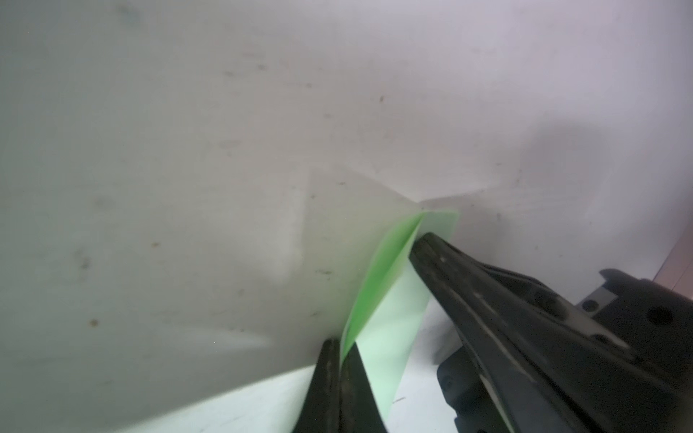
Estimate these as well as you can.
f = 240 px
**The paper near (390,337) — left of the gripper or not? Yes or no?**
No.

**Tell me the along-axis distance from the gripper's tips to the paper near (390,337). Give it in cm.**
About 1.2 centimeters, forward only.

